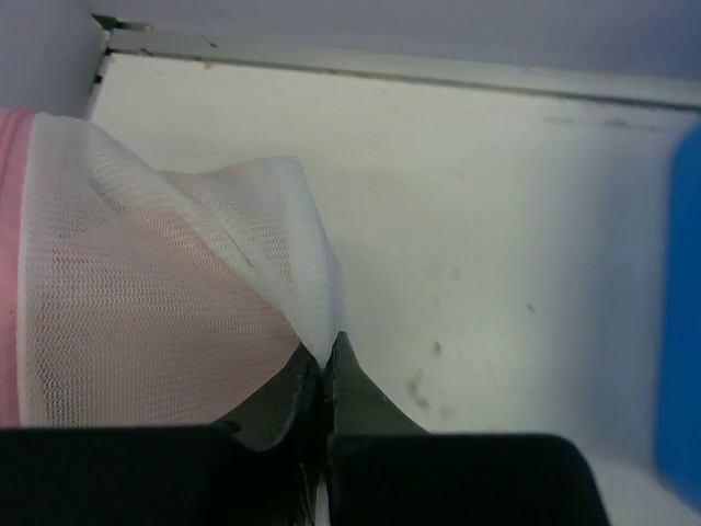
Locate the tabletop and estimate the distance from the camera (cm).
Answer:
(493,219), 31.1 cm

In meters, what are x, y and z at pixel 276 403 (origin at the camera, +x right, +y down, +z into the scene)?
(-0.016, 0.027, 0.084)

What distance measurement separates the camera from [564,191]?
31.2 centimetres

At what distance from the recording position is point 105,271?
0.516 ft

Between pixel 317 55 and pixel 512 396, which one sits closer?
pixel 512 396

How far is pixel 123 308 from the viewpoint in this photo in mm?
155

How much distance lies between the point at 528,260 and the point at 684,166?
5.03 inches

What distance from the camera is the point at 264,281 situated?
0.521 feet

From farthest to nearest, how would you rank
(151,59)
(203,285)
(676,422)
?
(151,59)
(676,422)
(203,285)

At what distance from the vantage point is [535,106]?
1.082 ft

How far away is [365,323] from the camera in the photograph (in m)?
0.301

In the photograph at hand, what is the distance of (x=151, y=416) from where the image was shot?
0.486 ft

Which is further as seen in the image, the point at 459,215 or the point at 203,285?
the point at 459,215

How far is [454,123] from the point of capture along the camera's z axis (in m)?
0.332

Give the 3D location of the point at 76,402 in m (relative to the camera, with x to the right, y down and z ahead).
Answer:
(-0.095, 0.046, 0.143)

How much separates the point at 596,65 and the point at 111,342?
0.360 m

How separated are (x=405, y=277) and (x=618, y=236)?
154 mm

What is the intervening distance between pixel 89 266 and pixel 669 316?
0.334 meters
